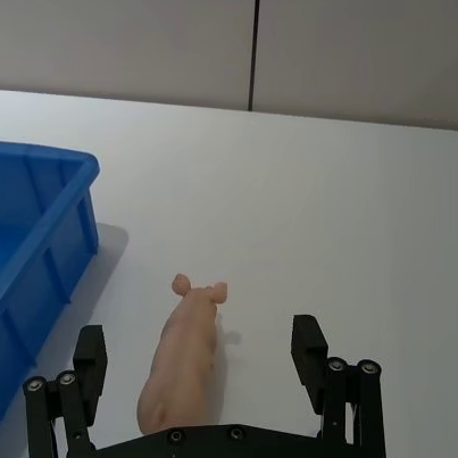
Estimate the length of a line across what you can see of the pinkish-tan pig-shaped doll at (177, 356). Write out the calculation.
Physical size ≈ 2.7 cm
Endpoints: (156, 353), (212, 362)
Size in the image = √((212 − 156)² + (362 − 353)²) = 57 px
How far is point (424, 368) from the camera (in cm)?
24.5
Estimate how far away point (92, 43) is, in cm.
48.8
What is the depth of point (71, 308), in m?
0.288
